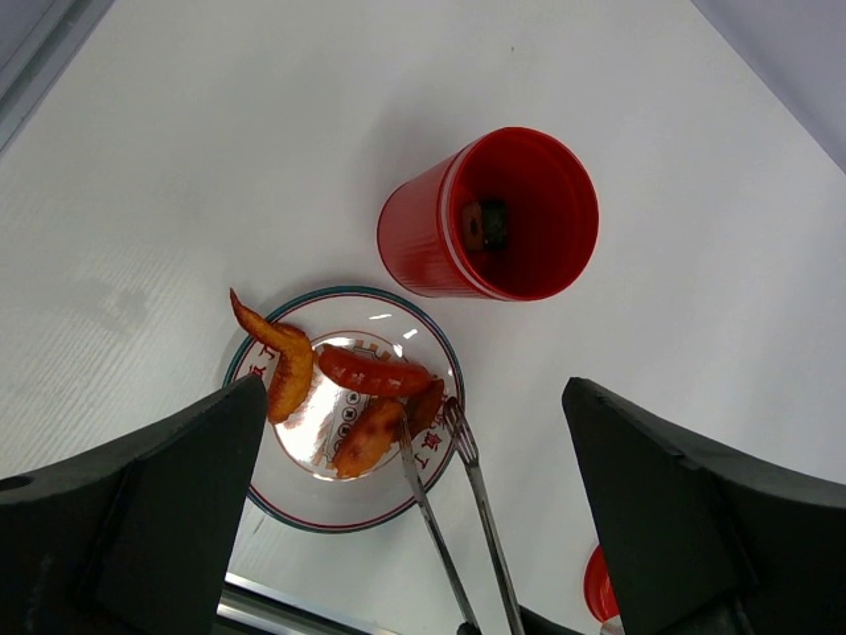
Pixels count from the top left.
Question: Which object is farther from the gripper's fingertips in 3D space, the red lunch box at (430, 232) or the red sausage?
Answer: red sausage

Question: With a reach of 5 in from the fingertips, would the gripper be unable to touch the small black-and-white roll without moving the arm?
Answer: yes

